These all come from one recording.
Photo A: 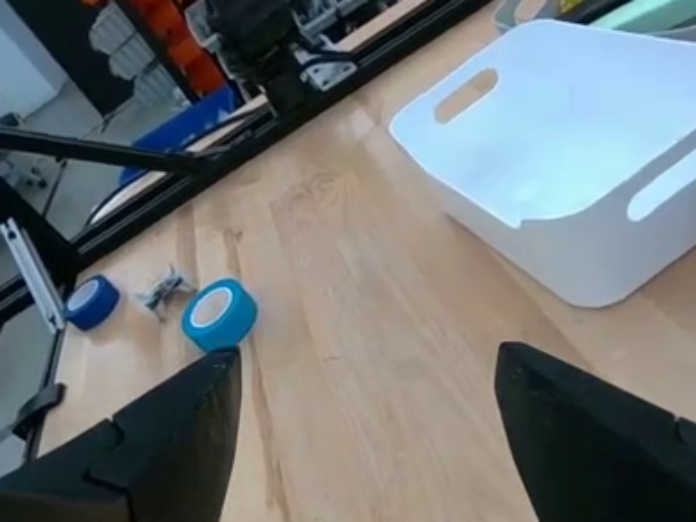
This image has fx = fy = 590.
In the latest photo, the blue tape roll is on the left.
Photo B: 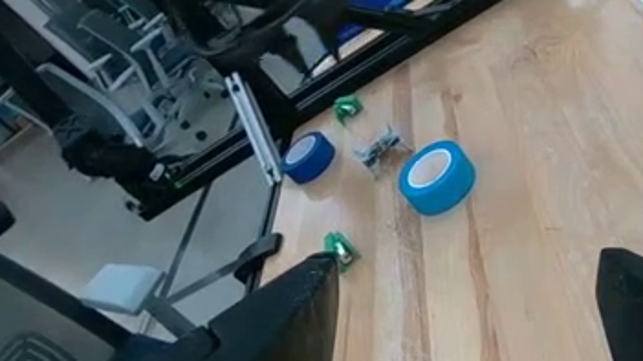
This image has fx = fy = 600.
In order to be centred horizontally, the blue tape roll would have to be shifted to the left.
